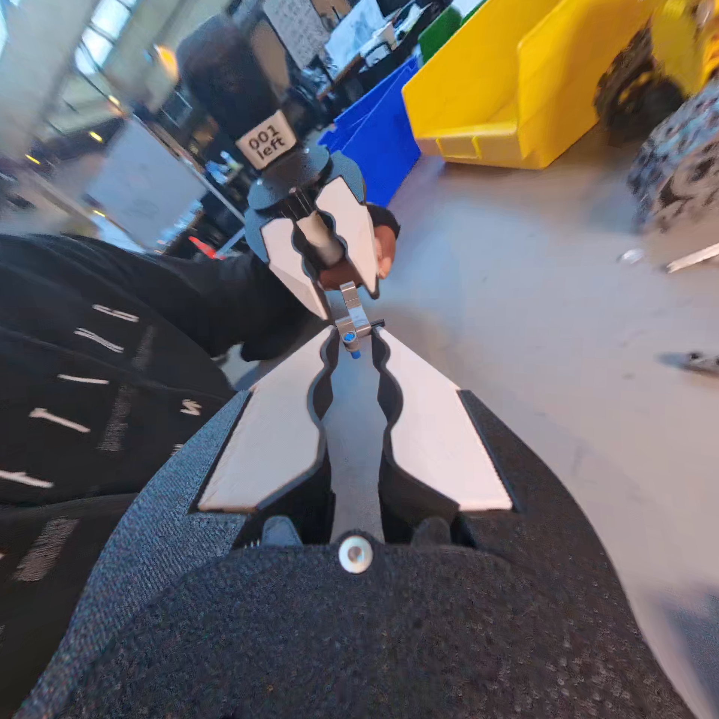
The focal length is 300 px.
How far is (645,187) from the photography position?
0.173m

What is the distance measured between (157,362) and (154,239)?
3159 mm

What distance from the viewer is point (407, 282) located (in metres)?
0.319

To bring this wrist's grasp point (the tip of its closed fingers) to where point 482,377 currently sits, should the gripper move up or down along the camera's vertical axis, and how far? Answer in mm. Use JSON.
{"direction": "down", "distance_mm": 26}

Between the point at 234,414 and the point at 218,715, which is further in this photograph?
the point at 234,414

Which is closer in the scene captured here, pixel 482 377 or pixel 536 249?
pixel 482 377

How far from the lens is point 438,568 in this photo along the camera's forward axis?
0.050m

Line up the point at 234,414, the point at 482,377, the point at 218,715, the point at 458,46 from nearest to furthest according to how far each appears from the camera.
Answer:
1. the point at 218,715
2. the point at 234,414
3. the point at 482,377
4. the point at 458,46

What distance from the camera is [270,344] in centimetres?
41.0

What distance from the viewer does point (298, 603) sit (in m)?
0.046

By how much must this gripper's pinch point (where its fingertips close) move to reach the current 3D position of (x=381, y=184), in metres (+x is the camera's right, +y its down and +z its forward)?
(0.032, -0.248, 0.300)

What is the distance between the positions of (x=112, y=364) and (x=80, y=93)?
645.2 centimetres

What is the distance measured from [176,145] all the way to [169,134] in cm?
26.7

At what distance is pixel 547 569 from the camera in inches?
2.10

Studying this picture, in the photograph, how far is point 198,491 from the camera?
0.065 meters

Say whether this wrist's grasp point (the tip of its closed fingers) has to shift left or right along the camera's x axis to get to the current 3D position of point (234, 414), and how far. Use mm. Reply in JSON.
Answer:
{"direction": "left", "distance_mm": 35}

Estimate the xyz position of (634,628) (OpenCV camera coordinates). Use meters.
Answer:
(0.043, 0.042, 0.047)

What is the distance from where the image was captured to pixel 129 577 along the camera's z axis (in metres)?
0.052

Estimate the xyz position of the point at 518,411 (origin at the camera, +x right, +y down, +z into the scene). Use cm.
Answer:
(9.2, 3.0, 17.5)

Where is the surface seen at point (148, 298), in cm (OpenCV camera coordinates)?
(-25.2, -7.3, 36.1)

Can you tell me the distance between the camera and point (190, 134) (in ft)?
14.748

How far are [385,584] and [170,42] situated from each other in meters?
6.691

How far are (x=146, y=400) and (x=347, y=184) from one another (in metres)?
0.252

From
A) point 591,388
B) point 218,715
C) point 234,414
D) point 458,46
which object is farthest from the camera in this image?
point 458,46

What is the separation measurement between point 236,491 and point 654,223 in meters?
0.268

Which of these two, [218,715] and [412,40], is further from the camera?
[412,40]

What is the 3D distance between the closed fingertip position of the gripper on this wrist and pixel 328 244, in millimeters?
124
